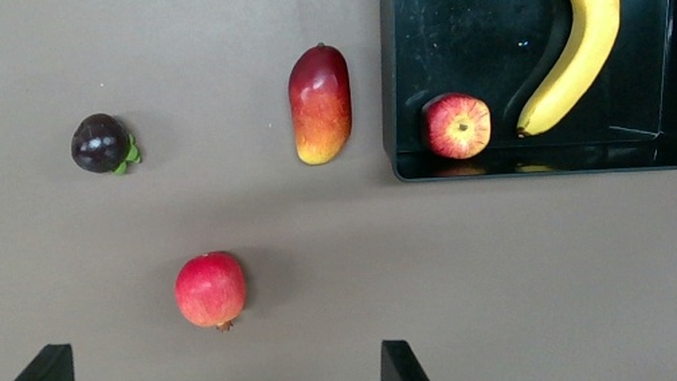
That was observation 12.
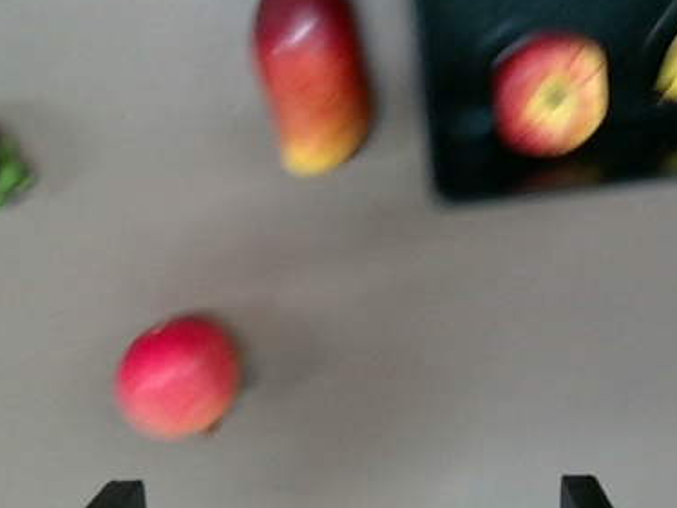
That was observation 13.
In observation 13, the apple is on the right.
